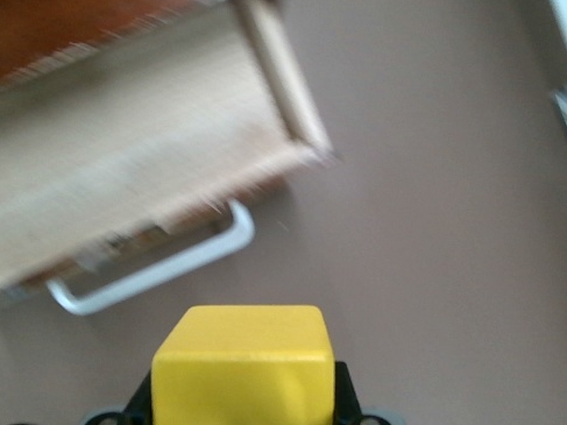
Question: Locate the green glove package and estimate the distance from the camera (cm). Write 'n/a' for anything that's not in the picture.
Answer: n/a

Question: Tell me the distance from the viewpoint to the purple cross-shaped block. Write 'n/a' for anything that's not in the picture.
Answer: n/a

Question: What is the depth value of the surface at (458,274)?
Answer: 54.6 cm

